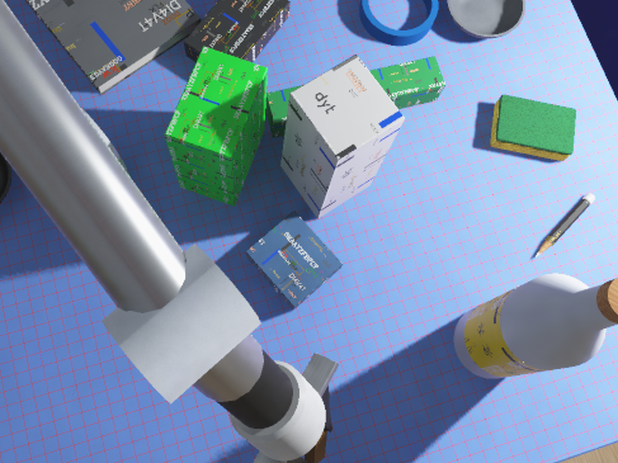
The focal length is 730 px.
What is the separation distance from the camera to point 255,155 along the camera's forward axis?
81.9cm

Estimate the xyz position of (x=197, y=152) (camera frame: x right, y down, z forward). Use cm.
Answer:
(-10.3, -7.2, 66.7)

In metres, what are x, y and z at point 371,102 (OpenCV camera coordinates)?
(0.054, -0.113, 0.633)

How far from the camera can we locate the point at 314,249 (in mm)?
772

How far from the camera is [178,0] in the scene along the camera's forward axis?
835mm

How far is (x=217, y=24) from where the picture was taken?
816 millimetres

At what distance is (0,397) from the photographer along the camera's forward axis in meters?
0.736

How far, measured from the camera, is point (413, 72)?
81.0cm

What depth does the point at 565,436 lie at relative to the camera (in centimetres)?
77.2

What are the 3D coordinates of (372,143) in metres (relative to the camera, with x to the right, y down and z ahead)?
(0.056, -0.077, 0.643)

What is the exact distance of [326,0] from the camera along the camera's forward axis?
87.4 cm

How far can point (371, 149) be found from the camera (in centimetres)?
65.8
